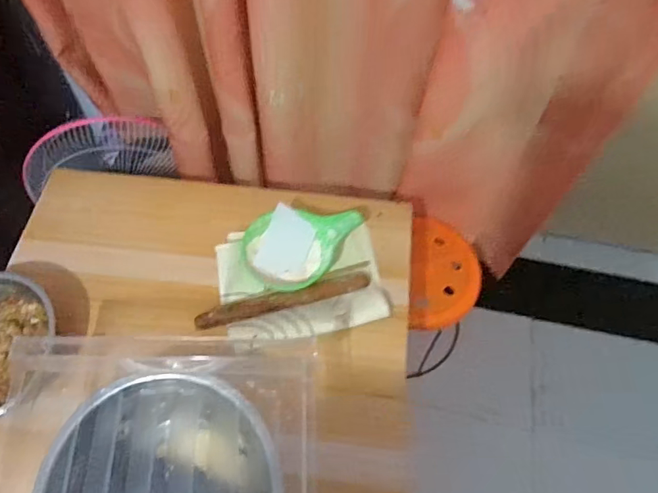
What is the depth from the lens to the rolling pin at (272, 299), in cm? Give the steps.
Opposite edges: (194, 323), (370, 276)
Physical size across the line of sight ≈ 29.3 cm
Apparent size = √((370 − 194)² + (323 − 276)²) = 182 px
Focal length ≈ 490 px
Distance = focal length × physical size / apparent size = 490 × 29.3 / 182 = 78.9 cm
